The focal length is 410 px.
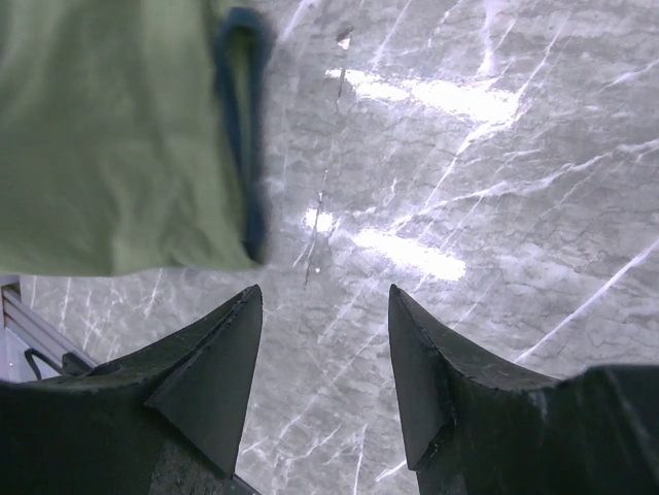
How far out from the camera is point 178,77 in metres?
0.316

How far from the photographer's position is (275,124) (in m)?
0.303

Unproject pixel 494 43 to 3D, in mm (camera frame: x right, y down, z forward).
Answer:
(85, -109, 217)

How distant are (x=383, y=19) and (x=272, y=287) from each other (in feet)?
0.696

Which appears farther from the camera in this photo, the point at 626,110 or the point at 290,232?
the point at 290,232

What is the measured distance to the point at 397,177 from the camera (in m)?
0.261

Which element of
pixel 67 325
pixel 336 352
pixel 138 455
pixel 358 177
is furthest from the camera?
pixel 67 325

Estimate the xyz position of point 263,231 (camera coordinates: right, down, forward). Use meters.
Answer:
(-0.061, -0.011, 0.330)

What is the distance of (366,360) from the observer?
30.2 cm

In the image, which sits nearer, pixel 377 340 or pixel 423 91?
pixel 423 91

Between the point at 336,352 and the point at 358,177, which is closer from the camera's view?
the point at 358,177

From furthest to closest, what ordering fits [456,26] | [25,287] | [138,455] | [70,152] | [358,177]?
[25,287] → [70,152] → [358,177] → [456,26] → [138,455]

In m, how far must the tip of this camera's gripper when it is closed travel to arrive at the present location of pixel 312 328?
0.180

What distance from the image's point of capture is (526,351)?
240 mm

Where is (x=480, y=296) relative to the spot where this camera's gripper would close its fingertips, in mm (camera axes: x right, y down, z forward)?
(93, 13, 98)

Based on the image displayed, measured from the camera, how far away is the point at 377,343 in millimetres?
294

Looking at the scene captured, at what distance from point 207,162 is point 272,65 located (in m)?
0.089

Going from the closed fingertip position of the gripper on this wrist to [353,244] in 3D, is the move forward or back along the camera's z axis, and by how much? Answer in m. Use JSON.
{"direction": "forward", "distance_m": 0.138}

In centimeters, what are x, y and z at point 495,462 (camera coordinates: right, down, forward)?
(2.2, 3.0, 5.5)

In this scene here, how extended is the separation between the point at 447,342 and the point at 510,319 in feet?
0.557

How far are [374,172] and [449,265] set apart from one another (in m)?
0.078

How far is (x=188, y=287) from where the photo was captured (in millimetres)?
395

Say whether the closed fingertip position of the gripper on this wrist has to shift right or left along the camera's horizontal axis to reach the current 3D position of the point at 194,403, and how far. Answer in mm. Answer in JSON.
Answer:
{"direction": "left", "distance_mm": 24}

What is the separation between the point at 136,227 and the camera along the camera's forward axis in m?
0.350

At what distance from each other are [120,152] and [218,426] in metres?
0.315

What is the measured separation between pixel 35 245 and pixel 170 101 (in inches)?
6.47

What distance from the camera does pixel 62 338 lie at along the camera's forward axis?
0.567 meters
